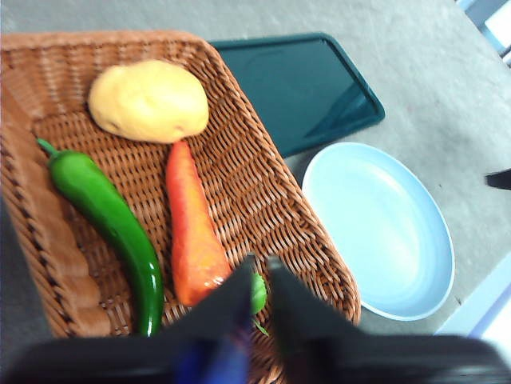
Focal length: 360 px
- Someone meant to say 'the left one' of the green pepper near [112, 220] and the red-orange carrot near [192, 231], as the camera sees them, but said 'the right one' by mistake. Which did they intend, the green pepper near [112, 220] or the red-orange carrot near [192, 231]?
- the green pepper
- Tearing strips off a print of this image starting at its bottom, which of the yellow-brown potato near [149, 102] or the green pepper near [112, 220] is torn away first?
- the green pepper
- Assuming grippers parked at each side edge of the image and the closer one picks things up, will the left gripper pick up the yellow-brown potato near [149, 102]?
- yes
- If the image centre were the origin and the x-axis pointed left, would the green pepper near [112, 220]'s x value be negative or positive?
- positive
